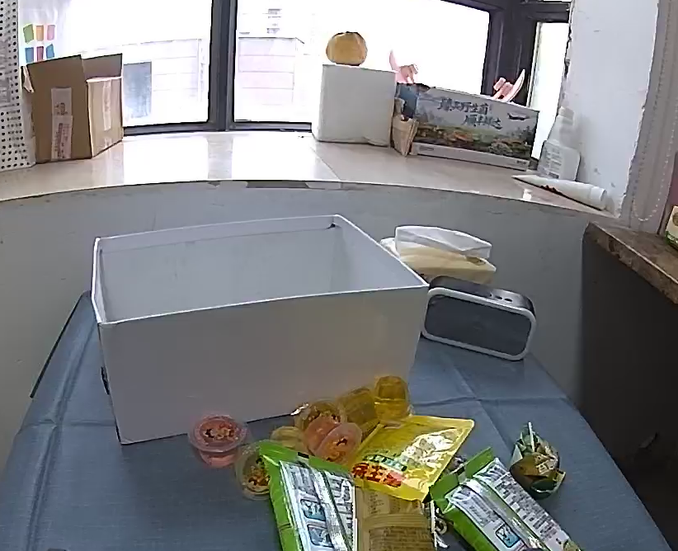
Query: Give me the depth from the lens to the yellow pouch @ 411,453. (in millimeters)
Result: 384mm
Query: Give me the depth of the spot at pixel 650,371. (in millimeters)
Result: 1076mm
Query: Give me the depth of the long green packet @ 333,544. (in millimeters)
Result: 272mm
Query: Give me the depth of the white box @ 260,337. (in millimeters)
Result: 401mm
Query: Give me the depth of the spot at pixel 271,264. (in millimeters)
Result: 606mm
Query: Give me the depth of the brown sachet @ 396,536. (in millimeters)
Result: 280mm
